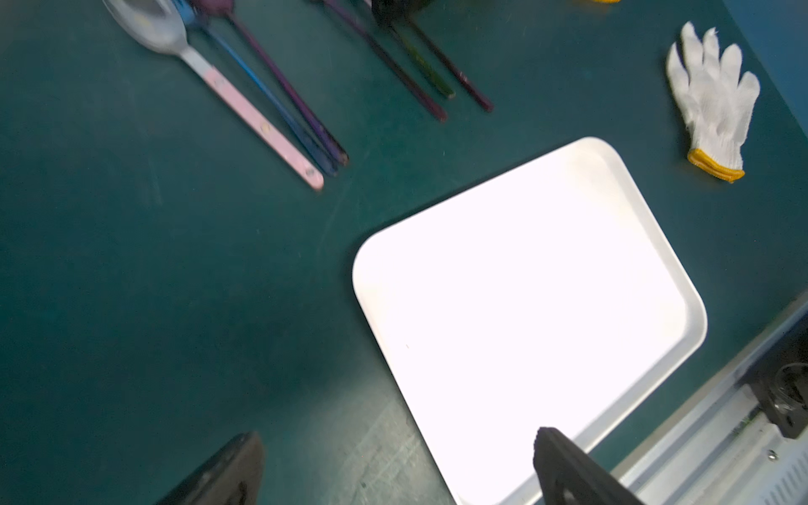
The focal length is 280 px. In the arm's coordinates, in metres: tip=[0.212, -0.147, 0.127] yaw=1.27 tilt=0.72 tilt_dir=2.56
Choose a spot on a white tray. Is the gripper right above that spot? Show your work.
White tray: pixel (531, 304)
Where the gripper would land: (360, 378)
Error right in the picture ≈ 0.150 m
Error up in the picture ≈ 0.054 m
Picture right, in the arm's axes = (cos(yaw), sin(yaw)) = (cos(1.27), sin(1.27)) = (0.296, 0.955)
Picture up, in the arm's axes = (-sin(yaw), cos(yaw)) = (-0.955, 0.296)
Move = error right * picture right + error up * picture up = 0.150 * (0.296, 0.955) + 0.054 * (-0.955, 0.296) = (-0.007, 0.159) m
New position = tip + move = (0.212, -0.147) + (-0.007, 0.159) = (0.205, 0.012) m
Distance to move = sqrt((-0.007)^2 + 0.159^2) = 0.159 m
Lined up (within 0.02 m)? 0.159 >= 0.02, so no
